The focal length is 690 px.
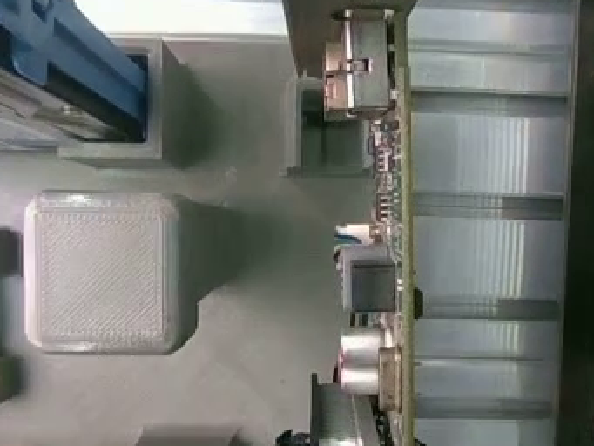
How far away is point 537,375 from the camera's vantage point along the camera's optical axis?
26.3 cm

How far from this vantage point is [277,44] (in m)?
0.26

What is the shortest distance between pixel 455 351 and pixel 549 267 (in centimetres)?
4.9

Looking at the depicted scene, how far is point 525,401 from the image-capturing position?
0.26 meters

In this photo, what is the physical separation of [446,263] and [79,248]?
0.17m

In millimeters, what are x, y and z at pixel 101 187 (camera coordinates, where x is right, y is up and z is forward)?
(-72, 13, 256)

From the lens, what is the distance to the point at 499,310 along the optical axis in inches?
10.39

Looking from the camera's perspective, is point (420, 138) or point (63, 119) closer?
point (63, 119)

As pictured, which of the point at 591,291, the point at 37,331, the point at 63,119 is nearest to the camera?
the point at 37,331

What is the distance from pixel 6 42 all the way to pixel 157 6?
148 millimetres

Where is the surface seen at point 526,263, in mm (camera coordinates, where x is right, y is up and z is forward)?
(90, -16, 263)

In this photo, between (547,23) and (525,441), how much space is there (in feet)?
0.54

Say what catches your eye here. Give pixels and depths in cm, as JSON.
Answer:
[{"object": "grey tray", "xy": [236, 284], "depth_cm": 25.9}, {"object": "gpu", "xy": [364, 356], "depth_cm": 13.6}]

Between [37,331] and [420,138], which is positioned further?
[420,138]

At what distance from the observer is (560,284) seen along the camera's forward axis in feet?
0.83

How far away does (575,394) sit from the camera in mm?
248

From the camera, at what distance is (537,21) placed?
26.3cm

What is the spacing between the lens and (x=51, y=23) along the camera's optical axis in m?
0.14
